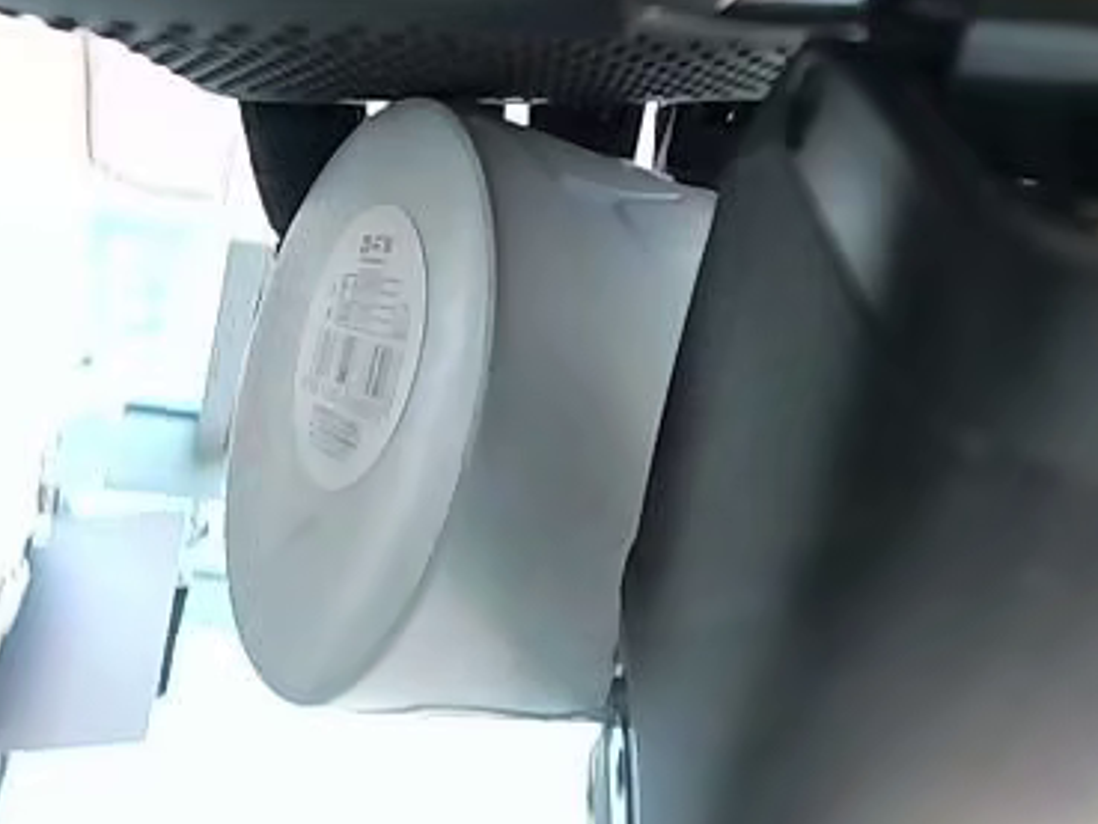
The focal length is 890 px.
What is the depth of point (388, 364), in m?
0.09
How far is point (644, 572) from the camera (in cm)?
6.9
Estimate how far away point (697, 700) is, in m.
0.06
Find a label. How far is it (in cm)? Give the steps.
Location: (364, 331)
Endpoints: (331, 489), (388, 207)
Apparent size = √((388 − 331)² + (489 − 207)²) = 288 px
True size ≈ 3.1 cm
Distance = focal length × true size ÷ apparent size = 890 × 3.1 ÷ 288 = 9.6 cm
